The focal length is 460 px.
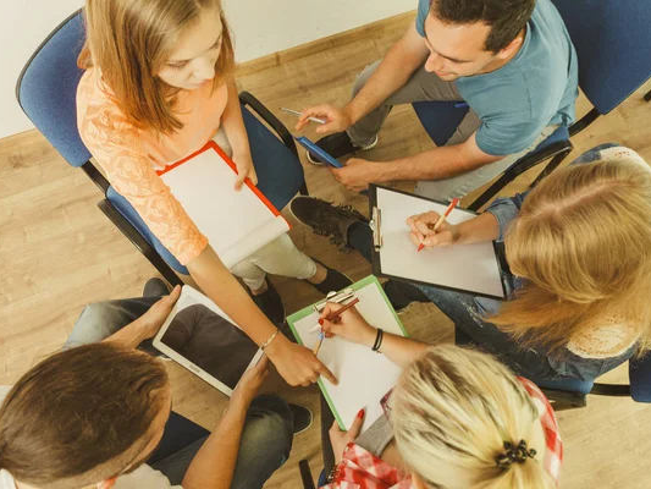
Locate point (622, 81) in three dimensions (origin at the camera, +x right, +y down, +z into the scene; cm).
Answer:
(95, -52, 145)

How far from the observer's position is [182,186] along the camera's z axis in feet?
4.76

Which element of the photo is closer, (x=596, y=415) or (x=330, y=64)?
(x=596, y=415)

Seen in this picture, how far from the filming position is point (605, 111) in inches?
61.4

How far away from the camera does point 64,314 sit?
6.51 feet

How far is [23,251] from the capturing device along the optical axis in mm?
2064

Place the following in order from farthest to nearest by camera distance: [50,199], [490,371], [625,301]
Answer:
[50,199] → [625,301] → [490,371]

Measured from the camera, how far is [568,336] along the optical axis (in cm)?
115

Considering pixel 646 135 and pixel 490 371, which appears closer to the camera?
pixel 490 371

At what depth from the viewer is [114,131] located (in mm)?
1170

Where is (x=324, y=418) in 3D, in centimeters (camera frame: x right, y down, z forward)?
(0, 49, 131)

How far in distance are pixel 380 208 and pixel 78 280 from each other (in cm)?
139

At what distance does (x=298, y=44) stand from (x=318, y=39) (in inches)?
4.1

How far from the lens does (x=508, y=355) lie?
1.36 m

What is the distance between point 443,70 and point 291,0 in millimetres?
997

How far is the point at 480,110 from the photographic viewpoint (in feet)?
4.69

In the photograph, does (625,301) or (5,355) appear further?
(5,355)

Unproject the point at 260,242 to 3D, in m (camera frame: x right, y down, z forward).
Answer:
(-0.19, -0.01, 1.41)

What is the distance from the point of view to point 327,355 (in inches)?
50.7

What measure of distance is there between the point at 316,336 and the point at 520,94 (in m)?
0.91

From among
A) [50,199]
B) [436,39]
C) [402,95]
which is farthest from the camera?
[50,199]

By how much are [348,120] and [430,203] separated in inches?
19.9

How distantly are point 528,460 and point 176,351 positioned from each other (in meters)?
1.02
